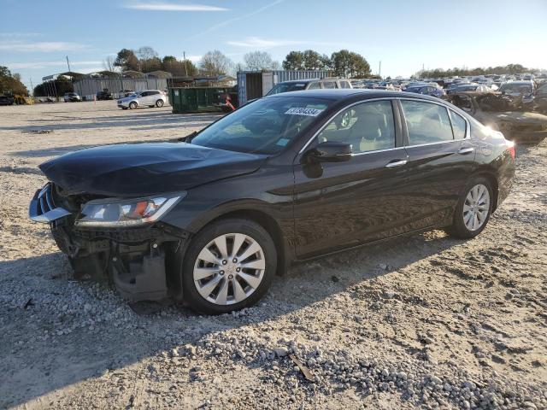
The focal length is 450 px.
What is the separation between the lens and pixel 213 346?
301 cm

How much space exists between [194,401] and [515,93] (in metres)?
19.3

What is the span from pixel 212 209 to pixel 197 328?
86cm

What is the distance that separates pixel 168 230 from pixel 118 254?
0.40 meters

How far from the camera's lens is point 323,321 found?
3.39m

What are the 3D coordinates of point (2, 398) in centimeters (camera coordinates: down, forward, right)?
(108, 251, -151)

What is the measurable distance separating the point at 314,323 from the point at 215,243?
951 mm

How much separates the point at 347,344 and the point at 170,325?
127 centimetres

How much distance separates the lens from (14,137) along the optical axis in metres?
16.5

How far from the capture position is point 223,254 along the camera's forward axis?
3.30 m

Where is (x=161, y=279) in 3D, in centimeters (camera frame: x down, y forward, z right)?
(52, 311, -78)

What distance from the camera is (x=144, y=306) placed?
11.5 feet

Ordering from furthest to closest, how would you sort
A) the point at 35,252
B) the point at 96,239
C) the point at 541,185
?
1. the point at 541,185
2. the point at 35,252
3. the point at 96,239

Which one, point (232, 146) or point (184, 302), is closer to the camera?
point (184, 302)

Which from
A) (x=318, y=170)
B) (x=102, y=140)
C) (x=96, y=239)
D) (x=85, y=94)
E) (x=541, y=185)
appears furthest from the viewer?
(x=85, y=94)

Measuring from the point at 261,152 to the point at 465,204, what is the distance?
2.60 metres

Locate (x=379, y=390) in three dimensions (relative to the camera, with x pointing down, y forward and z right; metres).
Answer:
(1.08, 2.63, 0.62)

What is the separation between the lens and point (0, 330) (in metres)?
3.14

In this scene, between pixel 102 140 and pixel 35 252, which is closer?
pixel 35 252

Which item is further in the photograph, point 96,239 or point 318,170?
point 318,170

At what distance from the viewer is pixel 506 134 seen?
1224 cm

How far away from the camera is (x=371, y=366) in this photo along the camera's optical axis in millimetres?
2828

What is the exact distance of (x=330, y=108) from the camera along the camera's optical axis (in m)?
3.96
